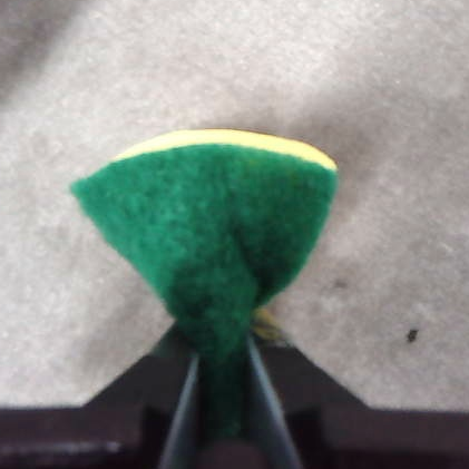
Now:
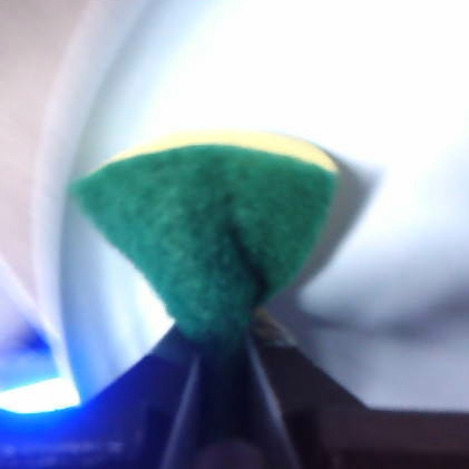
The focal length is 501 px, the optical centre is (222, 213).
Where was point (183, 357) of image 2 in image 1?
on the gripper
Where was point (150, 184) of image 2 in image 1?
moved
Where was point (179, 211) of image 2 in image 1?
moved
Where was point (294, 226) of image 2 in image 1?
moved
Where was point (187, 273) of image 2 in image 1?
moved
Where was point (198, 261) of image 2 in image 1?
moved
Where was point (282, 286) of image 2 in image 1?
moved
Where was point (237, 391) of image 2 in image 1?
on the gripper
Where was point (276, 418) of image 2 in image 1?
on the gripper
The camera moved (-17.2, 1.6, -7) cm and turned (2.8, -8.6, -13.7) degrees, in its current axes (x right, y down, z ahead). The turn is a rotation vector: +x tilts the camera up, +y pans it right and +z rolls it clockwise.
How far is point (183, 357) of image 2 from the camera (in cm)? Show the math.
Same point in image 1: it moves with the camera, so can't triangulate
Estimated depth ≈ 9.7 cm
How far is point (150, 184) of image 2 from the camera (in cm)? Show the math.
Same point in image 1: it moved, so can't triangulate
Estimated depth ≈ 13.0 cm
